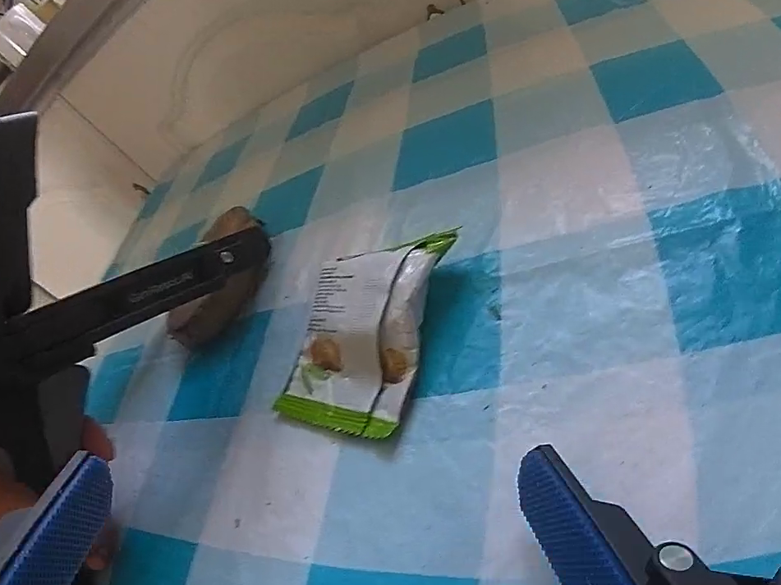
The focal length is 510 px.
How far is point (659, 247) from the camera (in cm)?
13.5
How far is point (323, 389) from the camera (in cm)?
18.6
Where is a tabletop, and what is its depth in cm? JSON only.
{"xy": [685, 229], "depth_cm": 13.2}
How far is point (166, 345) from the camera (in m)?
0.293
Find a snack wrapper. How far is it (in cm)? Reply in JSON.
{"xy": [365, 335], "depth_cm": 17.3}
